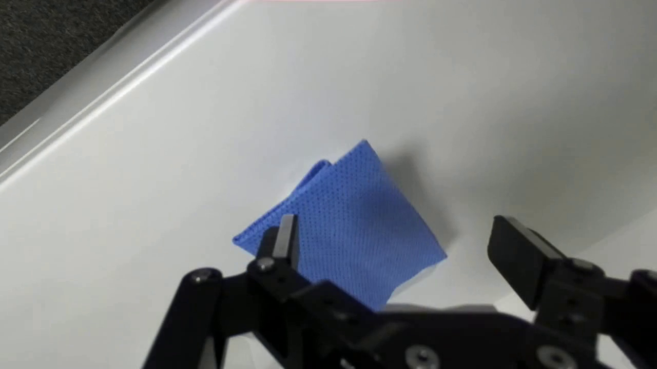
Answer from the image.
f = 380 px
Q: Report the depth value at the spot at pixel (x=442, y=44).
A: 30.4 centimetres
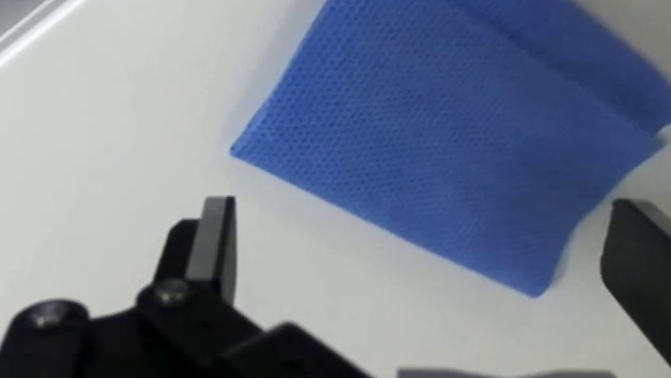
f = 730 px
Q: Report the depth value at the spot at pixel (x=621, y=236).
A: 16.4 centimetres
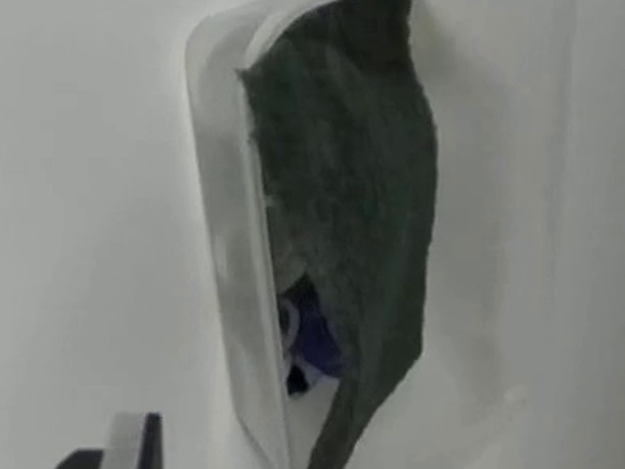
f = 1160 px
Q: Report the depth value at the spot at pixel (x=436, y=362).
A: 42.6 centimetres
